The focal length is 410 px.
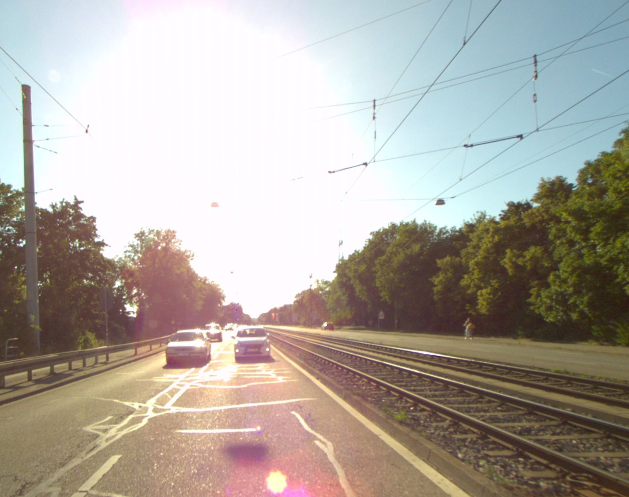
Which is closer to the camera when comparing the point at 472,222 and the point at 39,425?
the point at 39,425

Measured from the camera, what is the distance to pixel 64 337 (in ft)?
63.4

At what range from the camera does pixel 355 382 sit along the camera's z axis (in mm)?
11095

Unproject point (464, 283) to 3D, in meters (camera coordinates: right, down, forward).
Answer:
(15.04, 3.97, 45.69)

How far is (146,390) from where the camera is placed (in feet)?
32.2

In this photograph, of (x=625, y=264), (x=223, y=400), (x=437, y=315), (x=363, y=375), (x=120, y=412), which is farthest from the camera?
(x=437, y=315)

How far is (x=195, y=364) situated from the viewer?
54.5 ft

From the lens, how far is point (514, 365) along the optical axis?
58.0 feet

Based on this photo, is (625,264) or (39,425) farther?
(625,264)

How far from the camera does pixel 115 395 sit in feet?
29.6

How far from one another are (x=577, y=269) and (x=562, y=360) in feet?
28.1

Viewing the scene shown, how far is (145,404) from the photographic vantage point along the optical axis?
805 cm

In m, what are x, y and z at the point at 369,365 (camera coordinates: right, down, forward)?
(2.20, 4.85, 16.86)

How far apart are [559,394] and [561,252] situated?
24.6 metres

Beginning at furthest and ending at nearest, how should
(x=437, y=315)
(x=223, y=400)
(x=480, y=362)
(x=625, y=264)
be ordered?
(x=437, y=315) > (x=625, y=264) > (x=480, y=362) > (x=223, y=400)

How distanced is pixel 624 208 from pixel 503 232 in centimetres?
1328

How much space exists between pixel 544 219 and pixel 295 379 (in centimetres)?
3142

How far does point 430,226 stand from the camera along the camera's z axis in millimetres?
63141

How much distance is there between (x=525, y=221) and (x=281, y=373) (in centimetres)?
3544

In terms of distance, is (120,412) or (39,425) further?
(120,412)

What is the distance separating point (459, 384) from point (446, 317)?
123 feet

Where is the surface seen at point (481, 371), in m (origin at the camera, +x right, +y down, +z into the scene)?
(5.27, 4.06, 13.79)

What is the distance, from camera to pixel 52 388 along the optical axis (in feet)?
31.1
